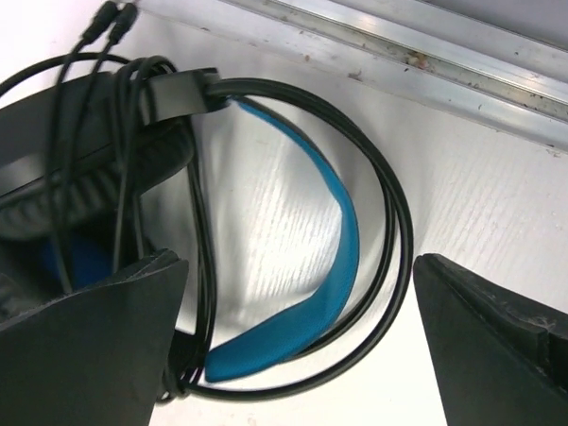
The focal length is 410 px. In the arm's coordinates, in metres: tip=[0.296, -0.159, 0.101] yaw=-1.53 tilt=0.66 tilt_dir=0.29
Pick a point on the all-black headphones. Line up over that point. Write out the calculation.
All-black headphones: at (60, 159)
Spot straight below the gripper: (330, 202)
Gap right in the image: about -0.097 m
Gap up in the image: about 0.033 m
Image right, in the arm's axes = (cos(yaw), sin(yaw)) = (cos(-1.53), sin(-1.53)) = (0.041, -0.999)
Image up, in the arm's axes = (-sin(yaw), cos(yaw)) = (0.999, 0.041)
Move = gap right * image right + gap up * image up = -0.097 * (0.041, -0.999) + 0.033 * (0.999, 0.041) = (0.029, 0.098) m
New position = tip + move = (0.296, -0.159) + (0.029, 0.098) = (0.325, -0.061) m
Distance to move = sqrt(0.029^2 + 0.098^2) = 0.102 m
Already lined up (within 0.02 m)? 0.102 >= 0.02, so no
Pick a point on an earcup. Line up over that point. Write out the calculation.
Earcup: at (18, 222)
Spot straight below the gripper: (330, 202)
Gap right in the image: about -0.119 m
Gap up in the image: about 0.007 m, after correcting for the viewing angle (in raw pixels, the point is below the landing spot)
Image right, in the arm's axes = (cos(yaw), sin(yaw)) = (cos(-1.53), sin(-1.53)) = (0.041, -0.999)
Image up, in the arm's axes = (-sin(yaw), cos(yaw)) = (0.999, 0.041)
Move = gap right * image right + gap up * image up = -0.119 * (0.041, -0.999) + 0.007 * (0.999, 0.041) = (0.002, 0.119) m
New position = tip + move = (0.296, -0.159) + (0.002, 0.119) = (0.298, -0.040) m
Distance to move = sqrt(0.002^2 + 0.119^2) = 0.119 m
Already lined up (within 0.02 m)? 0.119 >= 0.02, so no
